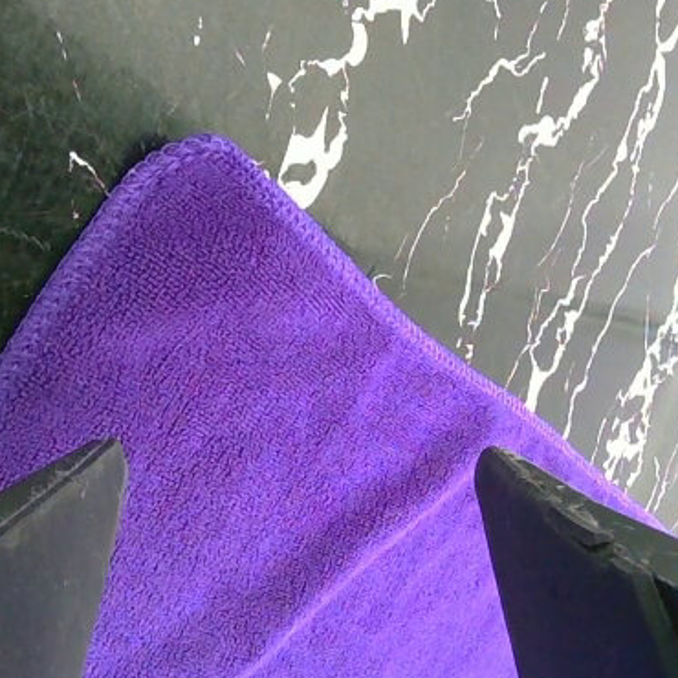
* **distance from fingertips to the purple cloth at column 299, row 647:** 10.7 cm
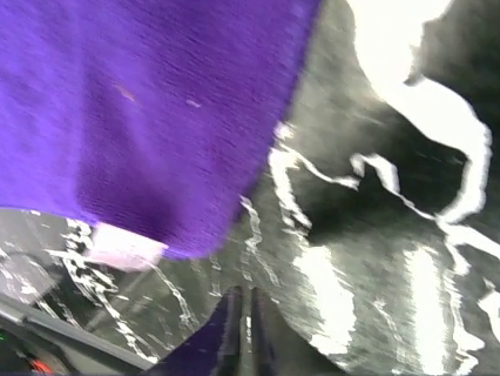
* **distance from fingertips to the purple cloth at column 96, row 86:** 8.2 cm
